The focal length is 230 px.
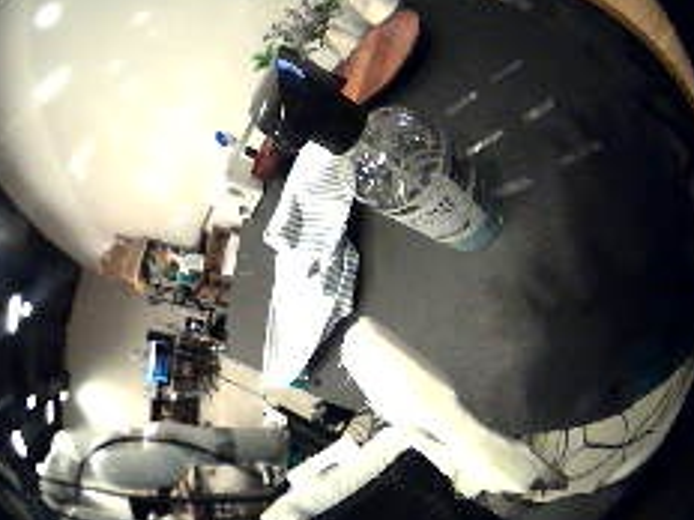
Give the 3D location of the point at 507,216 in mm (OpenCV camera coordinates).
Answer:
(155, -35, 193)

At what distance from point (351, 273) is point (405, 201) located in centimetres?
20.2

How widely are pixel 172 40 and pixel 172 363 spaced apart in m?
5.552

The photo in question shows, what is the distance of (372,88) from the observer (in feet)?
1.119

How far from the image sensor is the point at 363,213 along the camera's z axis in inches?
14.22

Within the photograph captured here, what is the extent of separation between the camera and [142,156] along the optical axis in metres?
0.908

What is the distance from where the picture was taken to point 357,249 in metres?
0.356

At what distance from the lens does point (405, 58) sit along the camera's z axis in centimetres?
27.4

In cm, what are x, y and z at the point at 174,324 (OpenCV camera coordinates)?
(-400.6, 171.6, 443.3)

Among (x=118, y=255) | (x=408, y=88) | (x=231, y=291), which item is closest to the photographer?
(x=408, y=88)

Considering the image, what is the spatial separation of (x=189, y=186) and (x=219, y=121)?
2.142ft

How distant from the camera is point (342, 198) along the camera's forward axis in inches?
14.37

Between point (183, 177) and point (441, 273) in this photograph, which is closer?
point (441, 273)

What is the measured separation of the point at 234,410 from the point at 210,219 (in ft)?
9.124

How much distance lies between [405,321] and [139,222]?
2483 mm

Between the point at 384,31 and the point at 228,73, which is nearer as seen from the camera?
the point at 384,31

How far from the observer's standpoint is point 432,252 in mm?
254

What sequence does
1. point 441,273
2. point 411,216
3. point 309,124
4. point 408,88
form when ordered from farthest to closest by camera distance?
1. point 408,88
2. point 441,273
3. point 411,216
4. point 309,124

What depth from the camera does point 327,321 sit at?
329mm

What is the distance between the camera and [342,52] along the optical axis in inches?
16.94

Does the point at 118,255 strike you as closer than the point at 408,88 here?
No

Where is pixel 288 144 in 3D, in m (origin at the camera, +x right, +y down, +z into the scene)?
(-0.025, -0.051, 0.090)

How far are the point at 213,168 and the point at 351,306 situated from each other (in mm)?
1251
